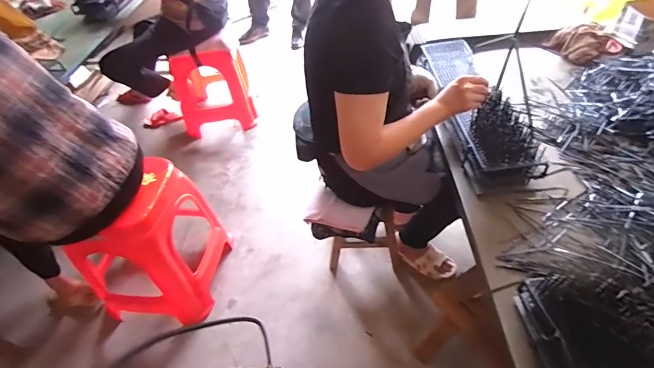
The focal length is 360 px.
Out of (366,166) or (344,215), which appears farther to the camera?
(344,215)

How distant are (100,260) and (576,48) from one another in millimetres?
1869

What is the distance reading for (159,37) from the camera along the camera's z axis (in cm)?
174.7

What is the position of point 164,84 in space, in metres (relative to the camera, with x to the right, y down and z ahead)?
(-0.900, -0.554, 2.017)

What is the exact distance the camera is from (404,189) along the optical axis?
0.988 m

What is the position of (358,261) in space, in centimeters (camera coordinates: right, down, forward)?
(12.2, 29.7, 139.2)

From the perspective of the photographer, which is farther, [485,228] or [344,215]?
[344,215]

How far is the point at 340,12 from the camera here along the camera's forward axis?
2.431ft

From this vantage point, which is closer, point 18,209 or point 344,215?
point 18,209

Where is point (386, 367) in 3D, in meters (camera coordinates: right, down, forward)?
(0.188, 0.581, 1.150)

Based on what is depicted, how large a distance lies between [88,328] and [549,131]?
171.8 cm

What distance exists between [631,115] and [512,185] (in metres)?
0.449

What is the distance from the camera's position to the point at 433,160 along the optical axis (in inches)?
40.80

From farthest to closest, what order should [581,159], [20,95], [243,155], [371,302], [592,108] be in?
[243,155] → [371,302] → [592,108] → [581,159] → [20,95]

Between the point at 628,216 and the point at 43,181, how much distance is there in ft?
4.148

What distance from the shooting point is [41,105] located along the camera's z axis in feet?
2.637

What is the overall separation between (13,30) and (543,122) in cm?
220.7

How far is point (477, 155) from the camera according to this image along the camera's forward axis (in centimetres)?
84.3

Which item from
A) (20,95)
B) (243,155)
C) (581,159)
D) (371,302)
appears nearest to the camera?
(20,95)

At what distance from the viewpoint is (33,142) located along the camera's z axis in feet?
2.567

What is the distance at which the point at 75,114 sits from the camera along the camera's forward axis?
2.879 ft

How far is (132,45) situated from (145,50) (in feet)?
0.195

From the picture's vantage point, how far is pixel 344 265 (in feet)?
4.559
